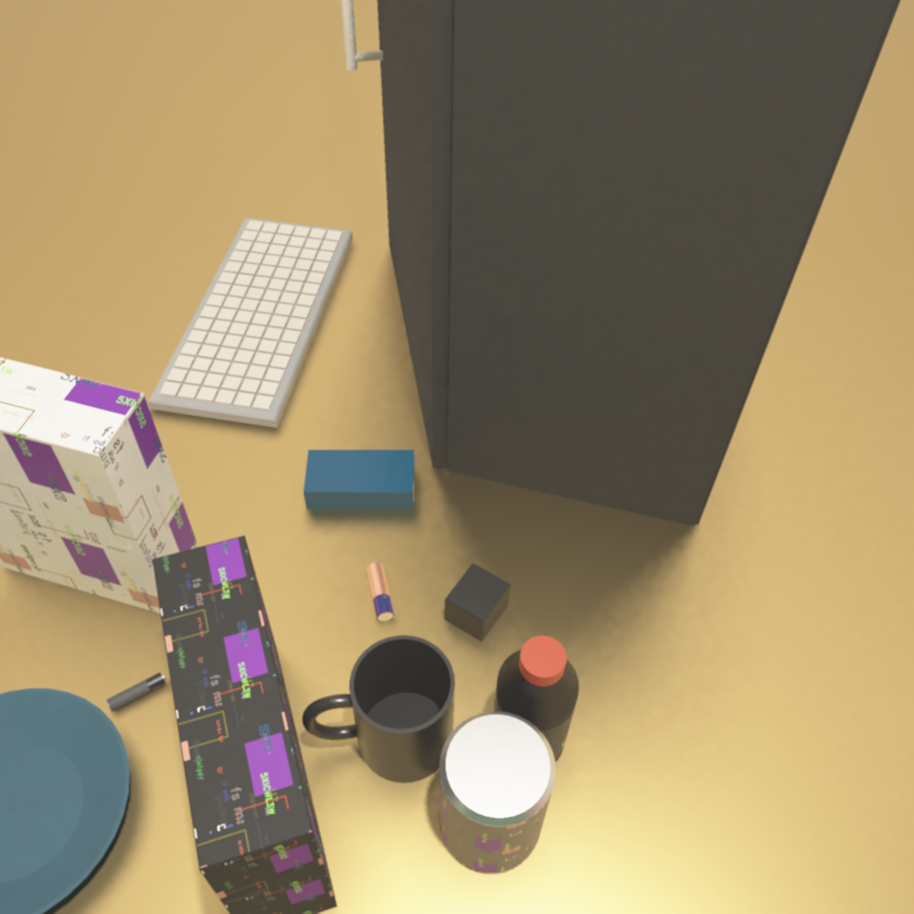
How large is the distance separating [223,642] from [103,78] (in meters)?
1.045

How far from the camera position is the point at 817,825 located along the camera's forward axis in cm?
67.0

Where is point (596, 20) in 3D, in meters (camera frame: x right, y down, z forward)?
(0.078, -0.246, 0.519)

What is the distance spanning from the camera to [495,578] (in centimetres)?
75.8

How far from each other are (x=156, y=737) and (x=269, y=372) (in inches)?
14.74

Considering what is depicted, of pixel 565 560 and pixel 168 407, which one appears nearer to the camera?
pixel 565 560

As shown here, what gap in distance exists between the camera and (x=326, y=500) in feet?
2.723

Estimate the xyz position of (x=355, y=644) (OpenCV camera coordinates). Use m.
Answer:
(-0.084, 0.154, 0.755)

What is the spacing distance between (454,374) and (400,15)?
0.275 meters

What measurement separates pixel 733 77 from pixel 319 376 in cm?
53.5

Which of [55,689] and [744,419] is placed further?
[744,419]

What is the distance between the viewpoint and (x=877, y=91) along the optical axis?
52.10 inches

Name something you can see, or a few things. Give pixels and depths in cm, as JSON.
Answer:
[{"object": "block", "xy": [476, 601], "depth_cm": 74.3}]

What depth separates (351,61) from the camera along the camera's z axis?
34.12 inches

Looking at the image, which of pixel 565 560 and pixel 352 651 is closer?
pixel 352 651

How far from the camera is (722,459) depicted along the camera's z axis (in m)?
0.764

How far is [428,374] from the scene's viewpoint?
2.645ft

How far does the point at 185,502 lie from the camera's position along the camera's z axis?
843mm
